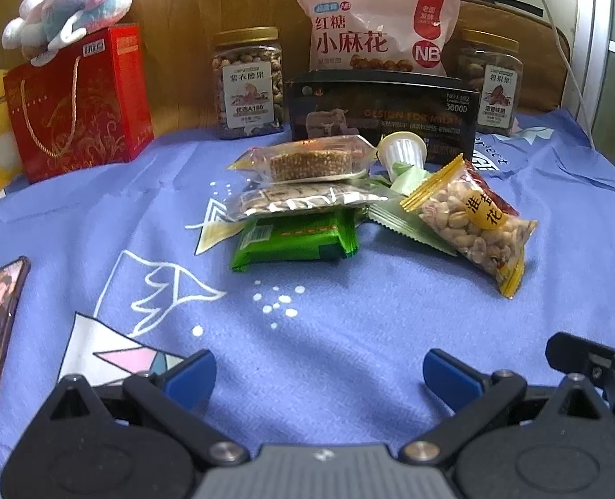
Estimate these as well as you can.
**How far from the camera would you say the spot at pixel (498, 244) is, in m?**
Roughly 0.178 m.

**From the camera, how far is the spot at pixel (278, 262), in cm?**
Around 20.5 cm.

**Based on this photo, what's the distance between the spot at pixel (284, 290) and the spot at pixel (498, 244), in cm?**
I'd say 13.2 cm.

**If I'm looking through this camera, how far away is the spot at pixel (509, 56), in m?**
The spot at pixel (509, 56) sits about 0.359 m away.

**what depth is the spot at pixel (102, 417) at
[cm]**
Depth: 6.1 cm.

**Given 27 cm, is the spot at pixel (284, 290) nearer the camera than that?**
yes

